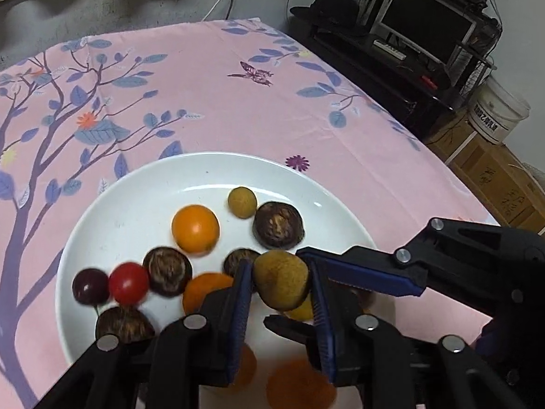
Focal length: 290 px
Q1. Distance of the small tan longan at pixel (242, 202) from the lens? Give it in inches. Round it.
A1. I'd say 10 inches.

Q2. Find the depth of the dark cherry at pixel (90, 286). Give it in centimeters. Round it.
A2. It's about 16 centimeters away.

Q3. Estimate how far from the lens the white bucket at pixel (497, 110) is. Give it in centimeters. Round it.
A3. 94 centimeters.

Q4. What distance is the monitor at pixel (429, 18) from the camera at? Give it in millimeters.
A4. Somewhere near 1026 millimeters.

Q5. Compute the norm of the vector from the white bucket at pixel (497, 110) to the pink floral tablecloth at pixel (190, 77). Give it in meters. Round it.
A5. It comes to 1.23 meters.

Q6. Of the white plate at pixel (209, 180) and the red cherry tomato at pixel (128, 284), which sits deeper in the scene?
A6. It's the white plate.

